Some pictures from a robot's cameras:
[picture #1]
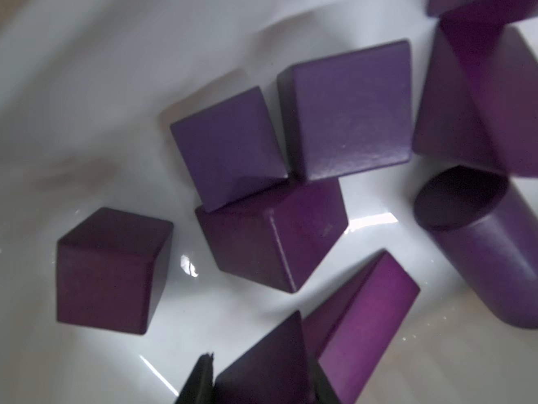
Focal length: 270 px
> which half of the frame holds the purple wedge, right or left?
right
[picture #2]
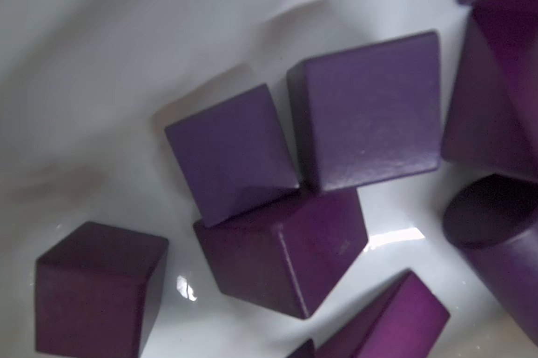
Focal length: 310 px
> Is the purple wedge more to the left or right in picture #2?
right
